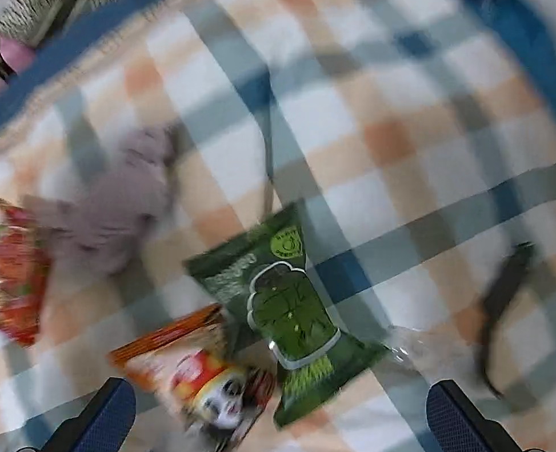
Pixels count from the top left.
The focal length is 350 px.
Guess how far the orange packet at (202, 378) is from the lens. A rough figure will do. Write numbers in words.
twenty-two centimetres
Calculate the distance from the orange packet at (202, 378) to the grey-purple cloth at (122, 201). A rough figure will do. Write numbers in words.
sixteen centimetres
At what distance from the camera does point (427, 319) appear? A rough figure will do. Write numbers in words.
twenty-six centimetres
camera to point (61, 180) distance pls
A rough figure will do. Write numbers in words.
thirty centimetres
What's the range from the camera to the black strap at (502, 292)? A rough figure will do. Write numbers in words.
twenty-six centimetres
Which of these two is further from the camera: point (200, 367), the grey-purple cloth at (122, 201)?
the grey-purple cloth at (122, 201)
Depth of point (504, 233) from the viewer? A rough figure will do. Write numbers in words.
twenty-seven centimetres
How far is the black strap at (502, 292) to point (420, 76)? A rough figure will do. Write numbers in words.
twenty-one centimetres
